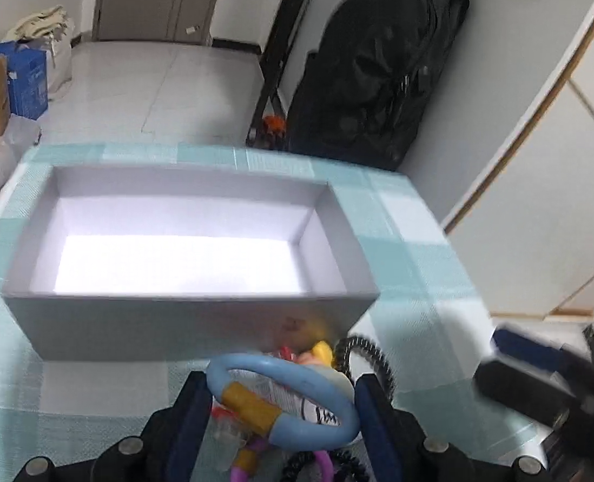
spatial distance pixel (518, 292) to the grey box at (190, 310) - 857 millimetres.
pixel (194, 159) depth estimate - 305 millimetres.
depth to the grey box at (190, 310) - 134 millimetres.
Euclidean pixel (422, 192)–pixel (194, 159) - 369 millimetres.
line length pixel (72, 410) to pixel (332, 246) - 182 millimetres.
